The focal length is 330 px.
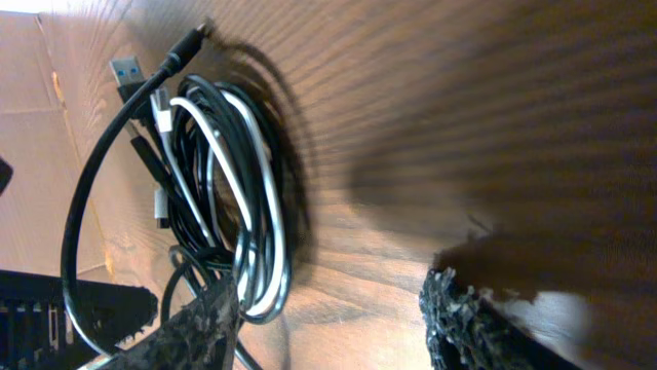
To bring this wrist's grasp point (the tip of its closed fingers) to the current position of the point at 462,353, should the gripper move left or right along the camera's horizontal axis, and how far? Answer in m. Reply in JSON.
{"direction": "right", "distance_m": 0.029}

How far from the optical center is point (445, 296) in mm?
80

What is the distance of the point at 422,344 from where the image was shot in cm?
10.3

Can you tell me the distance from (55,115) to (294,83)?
89.3 cm

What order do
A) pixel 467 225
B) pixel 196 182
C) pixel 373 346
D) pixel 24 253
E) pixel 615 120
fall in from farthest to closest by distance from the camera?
pixel 24 253 > pixel 196 182 > pixel 373 346 > pixel 467 225 > pixel 615 120

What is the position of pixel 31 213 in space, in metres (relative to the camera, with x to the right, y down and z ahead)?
(-0.656, 0.066, 0.735)

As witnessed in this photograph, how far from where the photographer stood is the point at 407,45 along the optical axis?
0.084 meters

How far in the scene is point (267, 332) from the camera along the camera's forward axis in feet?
0.620

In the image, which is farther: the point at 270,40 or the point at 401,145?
the point at 270,40

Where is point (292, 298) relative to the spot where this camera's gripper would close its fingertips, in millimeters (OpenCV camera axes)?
(-16, 20, 65)

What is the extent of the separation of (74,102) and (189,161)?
1.961 ft

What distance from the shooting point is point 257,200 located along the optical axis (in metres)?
0.123

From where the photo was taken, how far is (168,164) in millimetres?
182

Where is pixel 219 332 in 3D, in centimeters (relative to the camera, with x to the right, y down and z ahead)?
(-2.4, 3.3, 7.4)

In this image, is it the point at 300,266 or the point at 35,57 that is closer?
the point at 300,266

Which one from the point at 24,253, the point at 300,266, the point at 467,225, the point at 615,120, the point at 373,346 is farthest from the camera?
the point at 24,253

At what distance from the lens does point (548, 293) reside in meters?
0.072

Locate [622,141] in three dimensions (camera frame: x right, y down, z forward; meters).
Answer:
(0.052, -0.007, 0.057)

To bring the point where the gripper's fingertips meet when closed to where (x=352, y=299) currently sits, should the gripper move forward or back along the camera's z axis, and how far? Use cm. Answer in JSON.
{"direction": "forward", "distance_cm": 2.9}

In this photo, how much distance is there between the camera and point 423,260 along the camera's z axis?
0.095m

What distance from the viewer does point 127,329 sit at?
0.495 ft

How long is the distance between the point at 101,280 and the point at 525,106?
0.984 m

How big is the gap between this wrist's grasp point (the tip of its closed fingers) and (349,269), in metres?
0.028

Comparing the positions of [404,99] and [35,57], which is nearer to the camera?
[404,99]

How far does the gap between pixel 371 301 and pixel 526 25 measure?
3.62 inches

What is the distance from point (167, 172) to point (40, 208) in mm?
792

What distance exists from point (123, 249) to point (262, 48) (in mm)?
565
